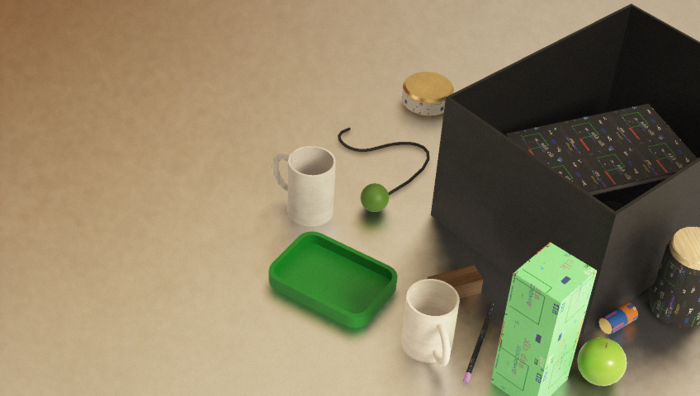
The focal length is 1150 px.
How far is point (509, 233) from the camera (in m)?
1.59
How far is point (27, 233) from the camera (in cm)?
164.8
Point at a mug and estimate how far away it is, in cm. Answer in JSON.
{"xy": [428, 330], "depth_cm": 146.4}
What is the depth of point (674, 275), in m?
1.52
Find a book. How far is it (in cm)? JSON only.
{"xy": [609, 148], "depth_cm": 165.1}
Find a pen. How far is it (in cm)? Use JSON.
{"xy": [478, 345], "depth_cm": 152.3}
